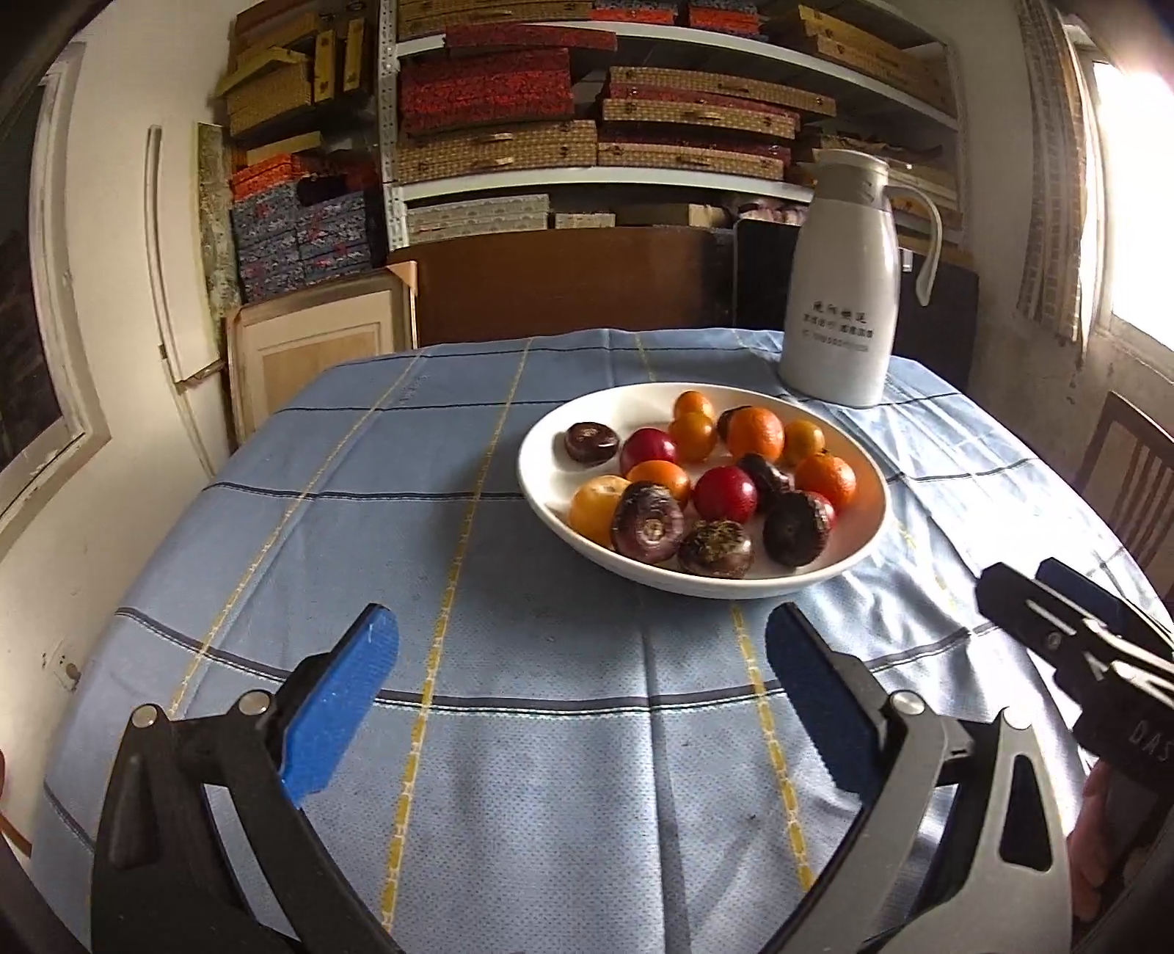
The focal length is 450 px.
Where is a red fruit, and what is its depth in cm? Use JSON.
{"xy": [723, 494], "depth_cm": 25.1}
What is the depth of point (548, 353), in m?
0.589
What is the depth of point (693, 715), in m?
0.180
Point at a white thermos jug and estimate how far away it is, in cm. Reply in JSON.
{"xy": [845, 269], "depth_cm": 38.3}
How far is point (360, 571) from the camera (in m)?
0.261
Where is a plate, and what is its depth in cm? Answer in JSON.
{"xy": [548, 475], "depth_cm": 31.1}
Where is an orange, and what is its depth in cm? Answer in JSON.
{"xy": [695, 435], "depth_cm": 32.1}
